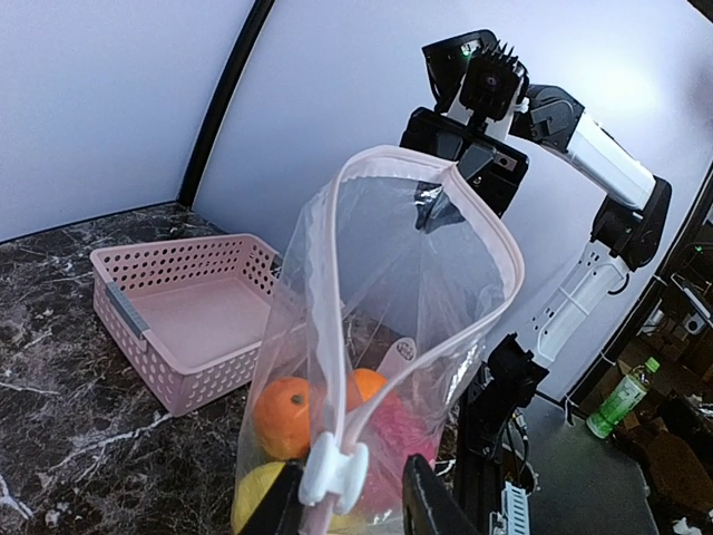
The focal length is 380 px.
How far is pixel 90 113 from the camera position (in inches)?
19.07

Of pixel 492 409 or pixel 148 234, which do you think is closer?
pixel 492 409

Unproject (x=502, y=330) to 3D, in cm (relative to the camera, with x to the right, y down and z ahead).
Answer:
(32.3, 12.7, 74.4)

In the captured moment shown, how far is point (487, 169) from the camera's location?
0.280 m

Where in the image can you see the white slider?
(334, 468)

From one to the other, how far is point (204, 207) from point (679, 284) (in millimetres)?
1087

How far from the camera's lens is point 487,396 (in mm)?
543

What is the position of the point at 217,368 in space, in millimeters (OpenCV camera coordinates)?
(-124, 94, 343)

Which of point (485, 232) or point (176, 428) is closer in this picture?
point (485, 232)

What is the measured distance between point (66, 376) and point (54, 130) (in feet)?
1.228

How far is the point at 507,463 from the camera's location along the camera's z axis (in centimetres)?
50.1

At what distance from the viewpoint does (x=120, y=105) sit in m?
0.536

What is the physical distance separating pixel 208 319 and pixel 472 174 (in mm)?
400

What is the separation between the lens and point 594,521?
0.430 meters

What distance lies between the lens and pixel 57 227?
0.525 metres

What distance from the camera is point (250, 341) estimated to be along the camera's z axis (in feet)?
1.668

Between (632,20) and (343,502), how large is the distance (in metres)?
0.901

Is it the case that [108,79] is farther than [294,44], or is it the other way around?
[294,44]
